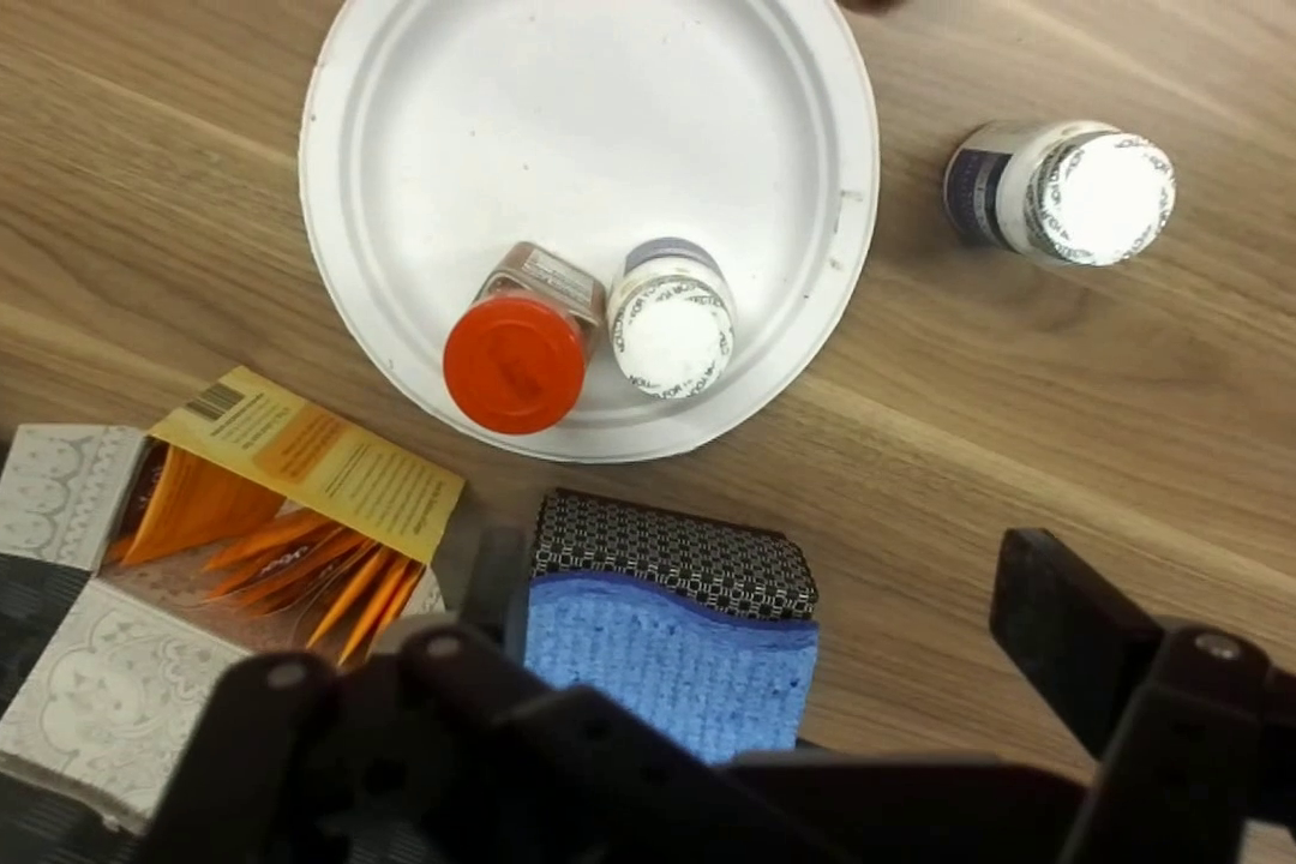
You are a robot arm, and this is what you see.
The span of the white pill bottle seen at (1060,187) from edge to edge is 4 cm.
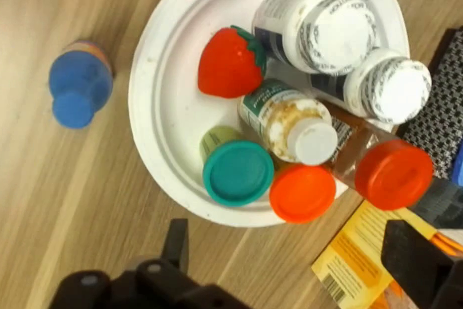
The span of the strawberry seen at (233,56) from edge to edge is 4 cm.
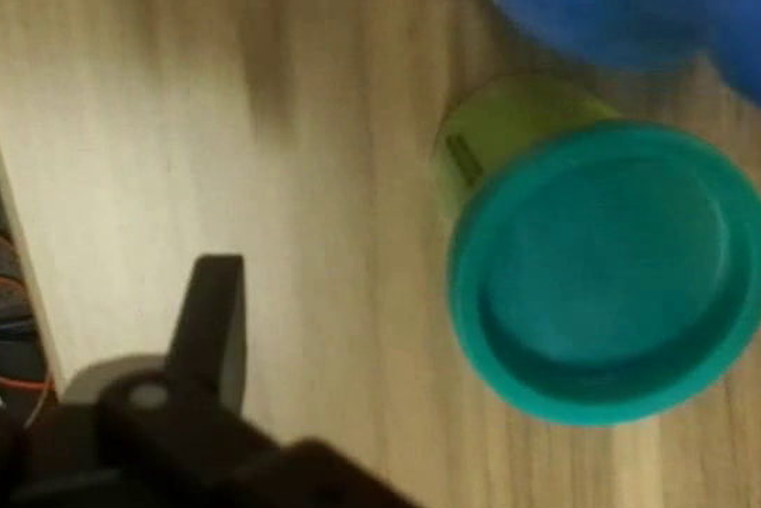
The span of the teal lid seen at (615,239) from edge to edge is 5 cm.
